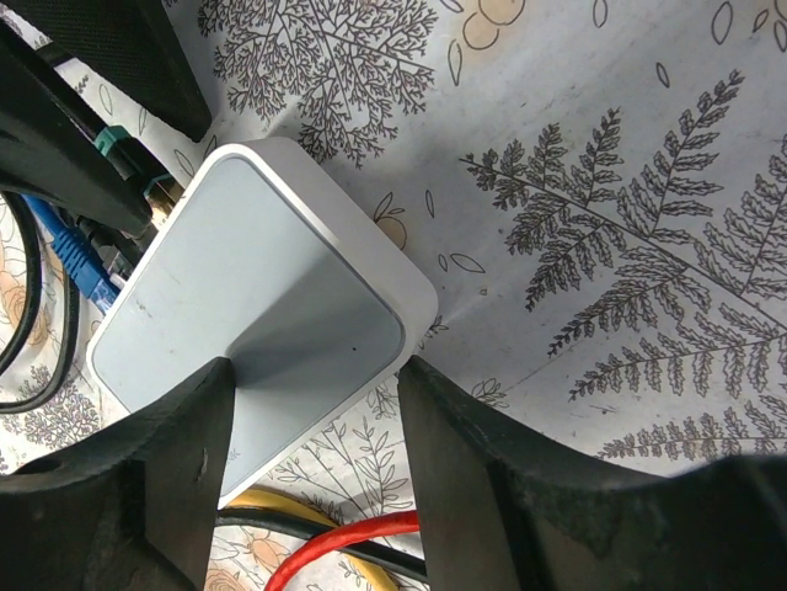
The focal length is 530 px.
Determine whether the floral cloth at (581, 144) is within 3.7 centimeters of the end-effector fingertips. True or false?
False.
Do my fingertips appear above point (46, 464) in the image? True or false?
True.
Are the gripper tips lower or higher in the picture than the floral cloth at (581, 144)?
Lower.
